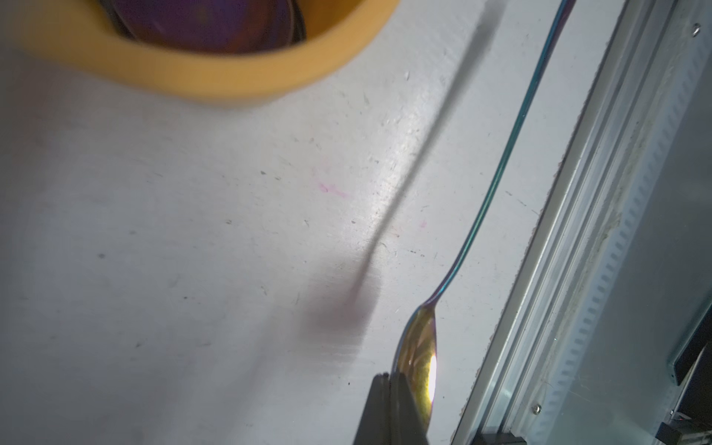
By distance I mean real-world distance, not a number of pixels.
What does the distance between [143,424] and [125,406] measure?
1.1 cm

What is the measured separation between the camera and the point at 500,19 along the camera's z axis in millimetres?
141

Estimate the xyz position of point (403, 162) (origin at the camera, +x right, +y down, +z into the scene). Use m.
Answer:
(0.014, -0.039, 0.134)

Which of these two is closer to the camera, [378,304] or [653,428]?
[378,304]

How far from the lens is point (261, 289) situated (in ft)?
0.385

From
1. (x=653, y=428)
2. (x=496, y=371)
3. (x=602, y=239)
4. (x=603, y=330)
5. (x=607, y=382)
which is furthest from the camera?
(x=653, y=428)

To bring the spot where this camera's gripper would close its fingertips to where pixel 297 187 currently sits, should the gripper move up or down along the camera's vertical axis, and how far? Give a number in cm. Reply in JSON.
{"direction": "up", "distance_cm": 7.3}

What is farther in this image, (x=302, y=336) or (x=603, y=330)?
(x=603, y=330)

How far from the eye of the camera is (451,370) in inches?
7.37

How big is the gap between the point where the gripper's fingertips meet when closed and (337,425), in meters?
0.085

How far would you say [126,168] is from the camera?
0.088 m

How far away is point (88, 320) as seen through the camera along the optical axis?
0.093 meters

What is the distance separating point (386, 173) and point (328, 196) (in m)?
0.034

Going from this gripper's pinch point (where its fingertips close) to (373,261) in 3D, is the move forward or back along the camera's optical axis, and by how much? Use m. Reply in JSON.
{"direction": "forward", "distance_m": 0.044}

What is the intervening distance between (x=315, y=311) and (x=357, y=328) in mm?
28

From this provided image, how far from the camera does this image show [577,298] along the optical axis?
0.240 meters

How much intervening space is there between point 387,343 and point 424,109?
0.422 ft

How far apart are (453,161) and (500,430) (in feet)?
0.779

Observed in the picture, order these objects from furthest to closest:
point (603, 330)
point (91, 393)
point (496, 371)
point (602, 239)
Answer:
point (603, 330)
point (602, 239)
point (496, 371)
point (91, 393)

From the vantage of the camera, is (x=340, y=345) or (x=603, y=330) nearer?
(x=340, y=345)

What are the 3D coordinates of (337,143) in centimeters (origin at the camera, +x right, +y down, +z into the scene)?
(-1.9, -4.2, 11.7)

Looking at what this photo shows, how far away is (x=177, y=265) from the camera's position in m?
0.102

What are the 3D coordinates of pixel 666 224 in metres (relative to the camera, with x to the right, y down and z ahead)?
(0.332, -0.019, 0.286)

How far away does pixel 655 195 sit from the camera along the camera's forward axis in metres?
0.261

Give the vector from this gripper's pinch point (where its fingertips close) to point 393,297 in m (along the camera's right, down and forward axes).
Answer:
(0.009, -0.018, 0.055)

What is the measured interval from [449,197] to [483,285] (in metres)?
0.072

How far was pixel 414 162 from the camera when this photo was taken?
137 millimetres
